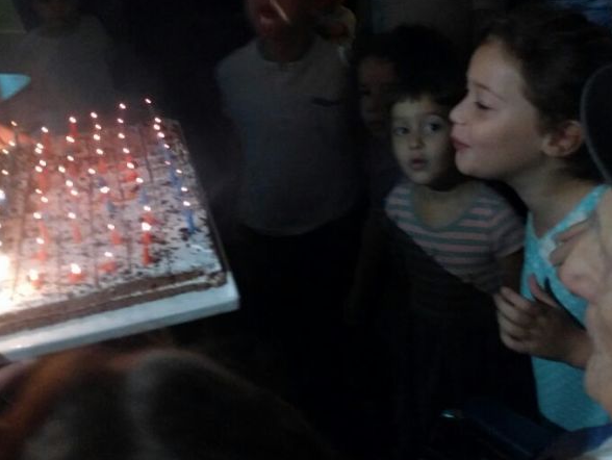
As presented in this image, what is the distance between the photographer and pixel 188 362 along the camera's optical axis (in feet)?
2.24

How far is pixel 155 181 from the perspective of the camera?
140cm

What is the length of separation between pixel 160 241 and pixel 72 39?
79 cm

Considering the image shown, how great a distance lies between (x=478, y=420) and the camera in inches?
46.0

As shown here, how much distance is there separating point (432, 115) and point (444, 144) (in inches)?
2.6

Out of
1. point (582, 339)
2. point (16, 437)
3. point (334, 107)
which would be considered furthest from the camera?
point (334, 107)

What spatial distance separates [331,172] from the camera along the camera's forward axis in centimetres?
182

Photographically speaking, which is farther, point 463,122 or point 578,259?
point 463,122

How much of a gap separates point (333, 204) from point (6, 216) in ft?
2.63

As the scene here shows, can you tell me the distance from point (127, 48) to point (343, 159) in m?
0.59

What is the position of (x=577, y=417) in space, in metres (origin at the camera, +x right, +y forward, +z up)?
(0.46, 1.30, -0.32)

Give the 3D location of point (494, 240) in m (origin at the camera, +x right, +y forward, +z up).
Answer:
(0.38, 1.50, -0.02)

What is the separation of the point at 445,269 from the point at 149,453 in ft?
3.46

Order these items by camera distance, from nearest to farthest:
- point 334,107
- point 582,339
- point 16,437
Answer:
1. point 16,437
2. point 582,339
3. point 334,107

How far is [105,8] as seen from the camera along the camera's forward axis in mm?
1743

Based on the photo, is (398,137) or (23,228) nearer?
(23,228)

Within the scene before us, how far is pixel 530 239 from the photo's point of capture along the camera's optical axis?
1389 mm

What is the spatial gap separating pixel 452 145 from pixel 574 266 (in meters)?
0.75

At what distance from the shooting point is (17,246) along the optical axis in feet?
3.98

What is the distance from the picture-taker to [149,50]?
1789mm

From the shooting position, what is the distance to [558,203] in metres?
1.32

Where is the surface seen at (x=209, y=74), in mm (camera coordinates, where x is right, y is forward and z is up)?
(-248, 1890, 402)

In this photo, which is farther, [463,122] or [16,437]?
[463,122]
